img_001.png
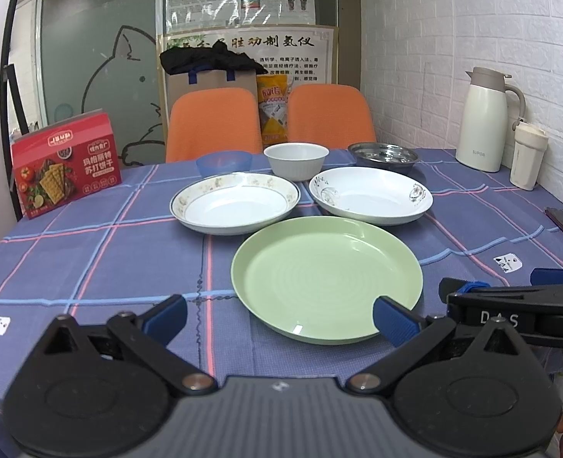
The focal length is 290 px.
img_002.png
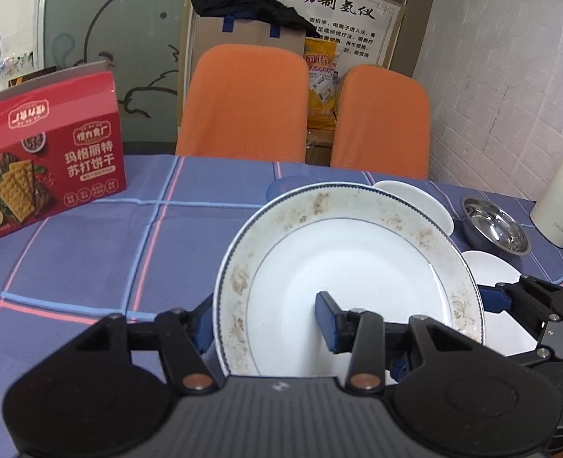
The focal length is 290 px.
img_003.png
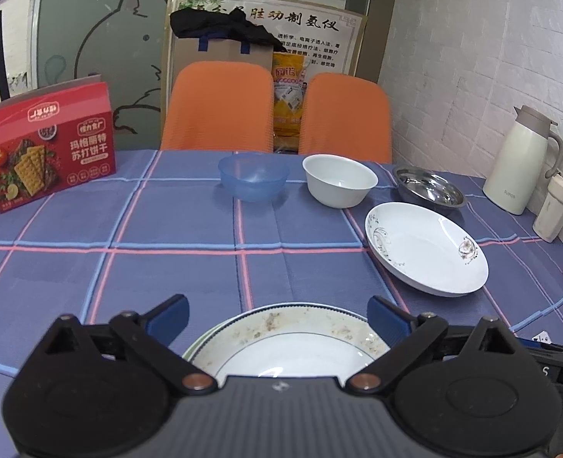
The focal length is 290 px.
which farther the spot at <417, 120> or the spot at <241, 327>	The spot at <417, 120>.
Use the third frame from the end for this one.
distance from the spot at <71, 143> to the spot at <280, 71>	1.224 meters.
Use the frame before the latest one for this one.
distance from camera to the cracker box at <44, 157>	0.233 meters.
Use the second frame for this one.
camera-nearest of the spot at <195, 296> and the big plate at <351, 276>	The big plate at <351, 276>.
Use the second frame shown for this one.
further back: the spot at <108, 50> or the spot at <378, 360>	The spot at <108, 50>.
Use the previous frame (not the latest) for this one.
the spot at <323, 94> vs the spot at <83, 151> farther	The spot at <323, 94>.
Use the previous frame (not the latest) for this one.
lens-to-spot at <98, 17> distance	0.862 meters.
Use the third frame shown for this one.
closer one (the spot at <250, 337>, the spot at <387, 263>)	The spot at <250, 337>.
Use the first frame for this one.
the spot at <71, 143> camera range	0.431 meters.
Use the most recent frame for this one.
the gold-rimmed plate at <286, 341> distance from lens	0.215 meters.
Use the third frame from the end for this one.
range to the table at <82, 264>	0.295 meters.
